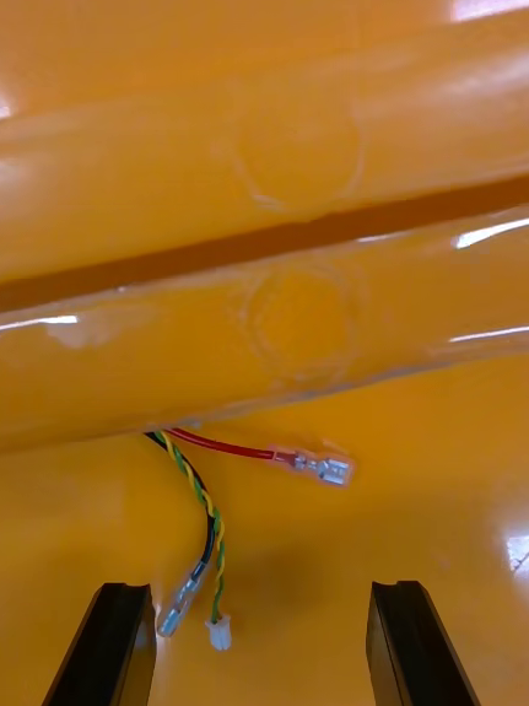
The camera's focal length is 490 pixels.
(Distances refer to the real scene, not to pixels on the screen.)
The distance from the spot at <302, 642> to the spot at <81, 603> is 6.2 cm.
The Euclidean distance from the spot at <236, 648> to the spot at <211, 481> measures 5.2 cm.
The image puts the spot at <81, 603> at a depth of 13.0 cm.
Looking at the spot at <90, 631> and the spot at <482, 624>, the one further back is the spot at <482, 624>.
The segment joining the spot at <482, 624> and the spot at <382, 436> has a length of 6.6 cm.
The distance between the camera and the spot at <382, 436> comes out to 12.3 cm.
